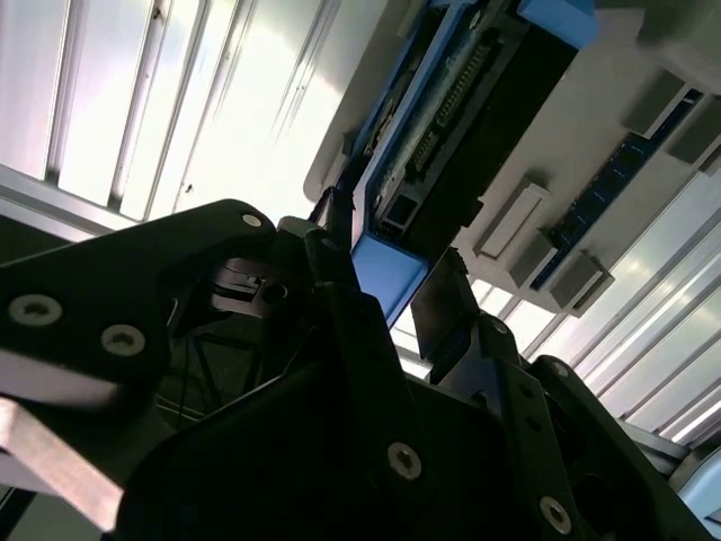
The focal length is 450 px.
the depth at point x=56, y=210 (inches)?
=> 11.5 inches
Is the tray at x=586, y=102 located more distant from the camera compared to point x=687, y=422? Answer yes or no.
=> no
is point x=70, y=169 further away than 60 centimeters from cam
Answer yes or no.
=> no
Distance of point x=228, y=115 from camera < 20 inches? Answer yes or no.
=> yes
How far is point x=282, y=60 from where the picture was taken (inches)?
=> 9.7 inches
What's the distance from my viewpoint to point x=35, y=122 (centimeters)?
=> 26.4 centimeters
